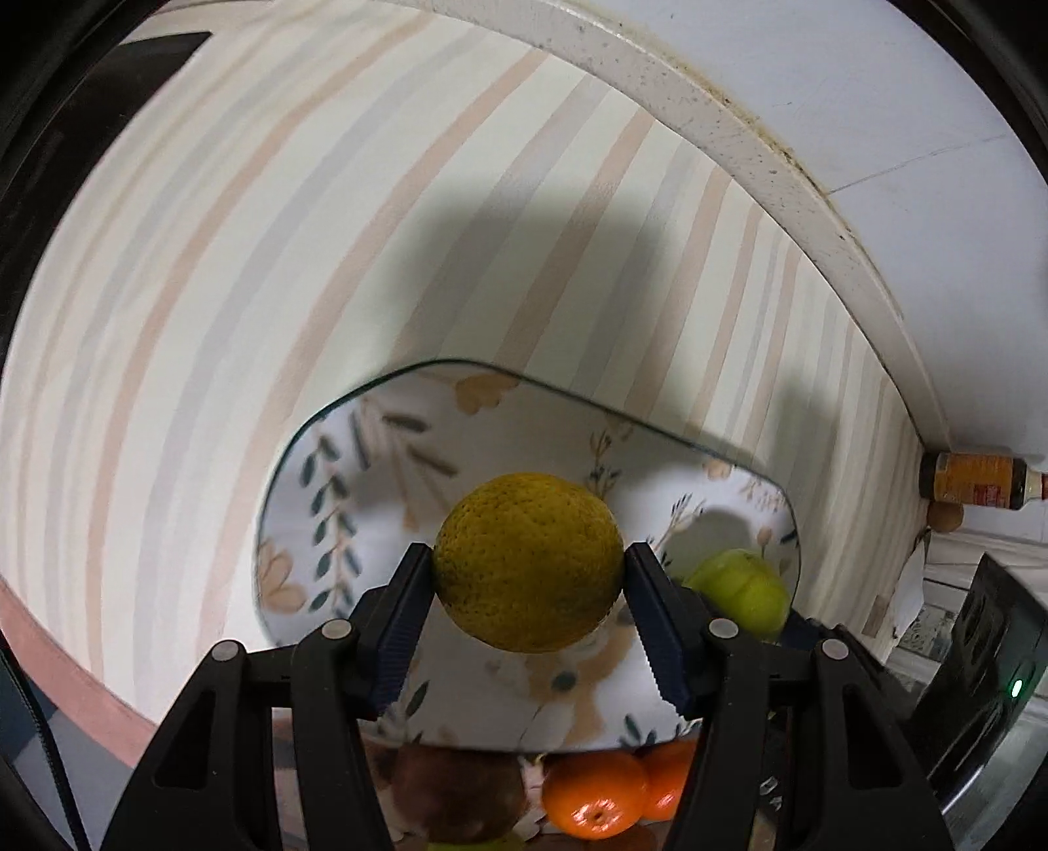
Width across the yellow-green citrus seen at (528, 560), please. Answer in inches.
2.0 in
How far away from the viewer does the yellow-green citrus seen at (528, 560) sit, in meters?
0.096 m
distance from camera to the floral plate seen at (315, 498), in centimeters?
12.9 cm
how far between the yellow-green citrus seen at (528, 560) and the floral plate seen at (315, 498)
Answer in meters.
0.083 m
